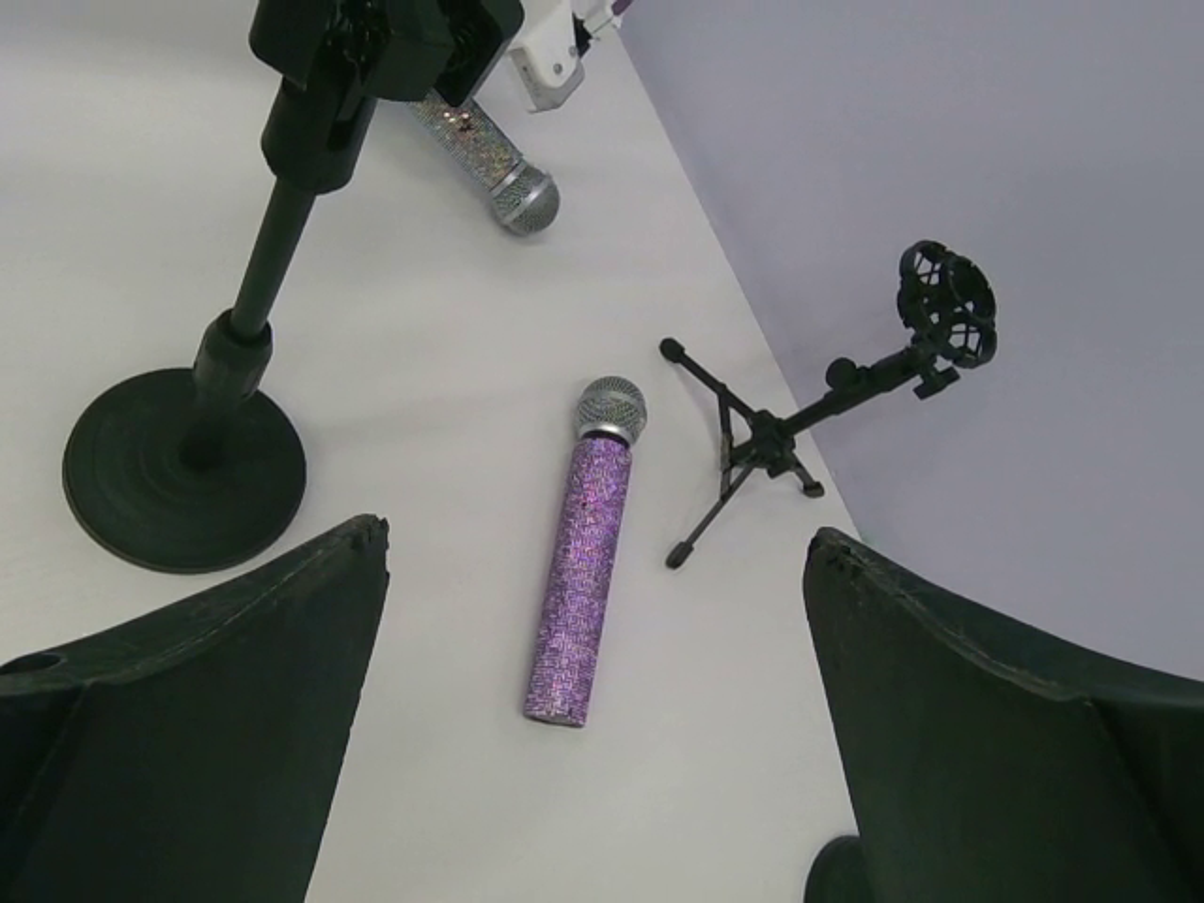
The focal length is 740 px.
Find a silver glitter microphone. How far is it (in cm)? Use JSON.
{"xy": [523, 196], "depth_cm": 52.3}
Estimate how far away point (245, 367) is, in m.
0.28
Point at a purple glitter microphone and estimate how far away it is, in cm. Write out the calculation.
Position in the image: (612, 414)
Opposite edges: (549, 723), (619, 378)
Size in the image = √((619 - 549)² + (723 - 378)²) = 352 px
Real size ≈ 23.0 cm
Distance = focal length × real size / size in the image = 740 × 23.0 / 352 = 48.4 cm
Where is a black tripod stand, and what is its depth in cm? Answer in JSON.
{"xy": [947, 300], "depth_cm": 50.1}
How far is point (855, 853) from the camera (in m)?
0.51
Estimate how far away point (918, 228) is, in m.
0.60
